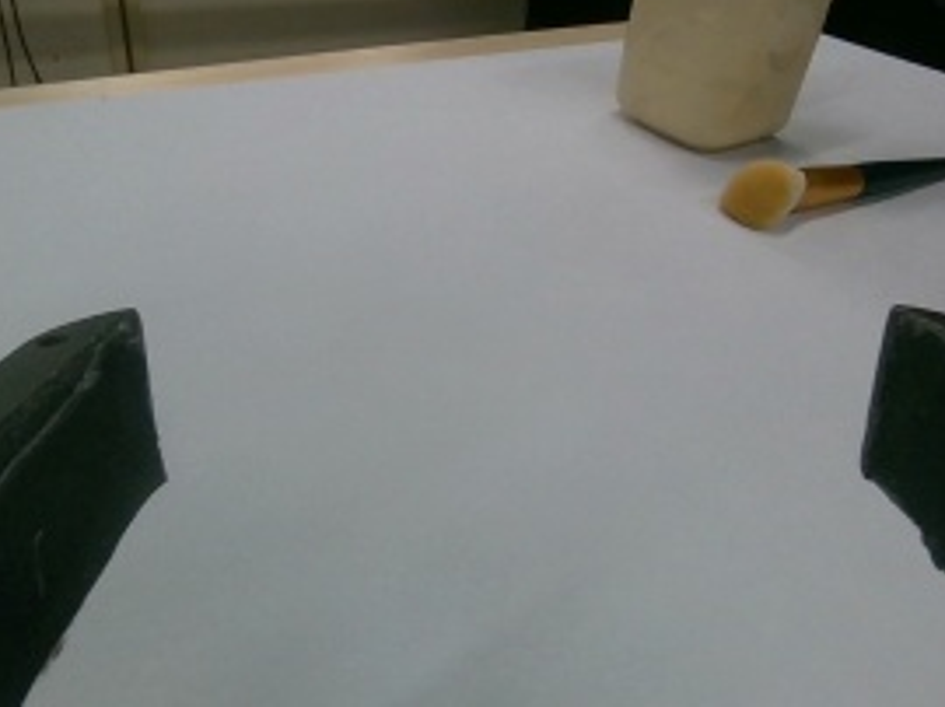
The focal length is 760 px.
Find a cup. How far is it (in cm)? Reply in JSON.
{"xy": [722, 33], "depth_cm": 37.9}
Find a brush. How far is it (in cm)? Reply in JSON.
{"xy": [827, 183], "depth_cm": 36.3}
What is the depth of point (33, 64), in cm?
137.0
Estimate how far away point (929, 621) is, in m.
0.18
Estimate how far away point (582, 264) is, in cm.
30.9
